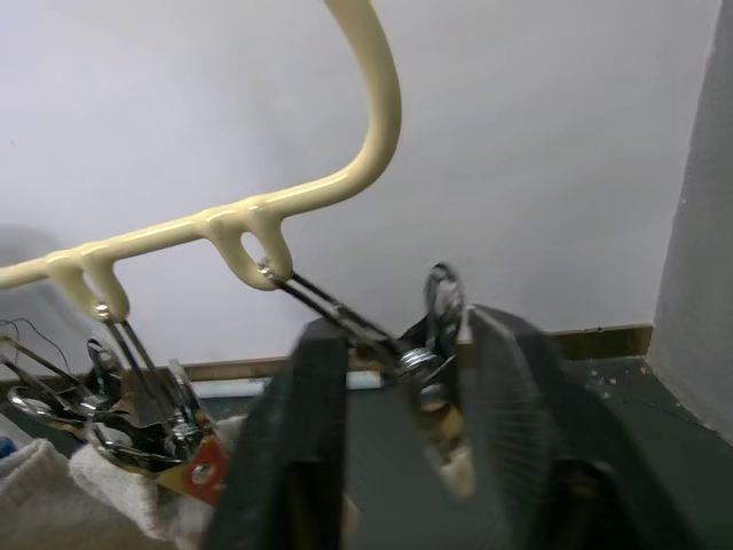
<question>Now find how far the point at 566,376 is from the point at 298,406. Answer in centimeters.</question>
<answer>It comes to 4.4 centimeters.</answer>
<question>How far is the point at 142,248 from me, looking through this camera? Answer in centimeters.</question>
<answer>14.7 centimeters from the camera.</answer>
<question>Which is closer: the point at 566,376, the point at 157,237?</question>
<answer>Looks like the point at 566,376.</answer>
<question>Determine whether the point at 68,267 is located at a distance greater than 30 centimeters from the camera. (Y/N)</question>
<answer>N</answer>
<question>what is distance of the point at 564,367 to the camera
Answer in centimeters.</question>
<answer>Roughly 7.6 centimeters from the viewpoint.</answer>
